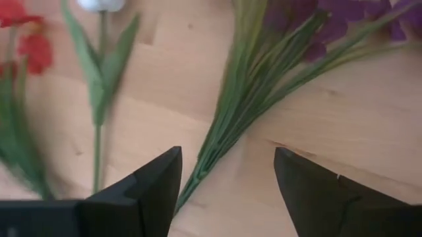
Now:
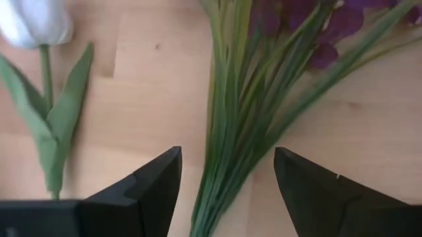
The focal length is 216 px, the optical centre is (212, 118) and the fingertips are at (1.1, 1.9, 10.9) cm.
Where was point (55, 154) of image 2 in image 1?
[101, 97]
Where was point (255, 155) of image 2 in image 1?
[252, 118]
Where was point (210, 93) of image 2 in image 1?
[225, 69]
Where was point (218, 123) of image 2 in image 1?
[228, 91]
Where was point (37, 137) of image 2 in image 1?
[90, 82]
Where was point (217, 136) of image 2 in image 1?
[225, 100]
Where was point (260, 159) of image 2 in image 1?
[255, 122]
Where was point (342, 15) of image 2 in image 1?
[332, 23]
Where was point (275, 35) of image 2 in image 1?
[282, 32]
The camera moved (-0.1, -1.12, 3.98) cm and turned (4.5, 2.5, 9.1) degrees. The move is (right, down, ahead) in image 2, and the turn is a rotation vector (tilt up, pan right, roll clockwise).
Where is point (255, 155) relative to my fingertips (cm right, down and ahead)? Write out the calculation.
Same point in image 1: (252, 118)
Lens distortion: small
Corrected for the turn = (252, 118) rotated by (-4.5, -2.5, -9.1) degrees = (243, 129)
Disparity in y = 129 − 155 = -26 px
Pixels from centre = 129 − 118 = 11 px
Depth = (focal length × move down − pixels from centre × move ahead) ÷ disparity = (216 × (-1.12) − 11 × 3.98) ÷ (-26) = (-241.92 − 43.78) ÷ (-26) = -285.7 ÷ (-26) = 11.0 cm
Right of the camera = (x − centre x) × depth ÷ focal length = (255 − 212) × 11.0 ÷ 216 = 2.2 cm
Down from the camera = (y − centre y) × depth ÷ focal length = (155 − 118) × 11.0 ÷ 216 = 1.9 cm
From the fingertips = (right, down, depth) − fingertips = (2.2, 1.9, 11.0) − (1.1, 1.9, 10.9) = (1.1, 0.0, 0.1) cm
Is that point where the fingertips would close? yes
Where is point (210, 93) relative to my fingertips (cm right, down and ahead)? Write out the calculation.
Same point in image 1: (225, 69)
Lens distortion: small
Corrected for the turn = (225, 69) rotated by (-4.5, -2.5, -9.1) degrees = (209, 86)
Disparity in y = 86 − 93 = -7 px, too small to triangulate
Estimated depth ≈ 12.6 cm
Right of the camera = (x − centre x) × depth ÷ focal length = (210 − 212) × 12.6 ÷ 216 = -0.1 cm
Down from the camera = (y − centre y) × depth ÷ focal length = (93 − 118) × 12.6 ÷ 216 = -1.5 cm
From the fingertips = (right, down, depth) − fingertips = (-0.1, -1.5, 12.6) − (1.1, 1.9, 10.9) = (-1.2, -3.4, 1.7) cm
Is that point where the fingertips would close? no
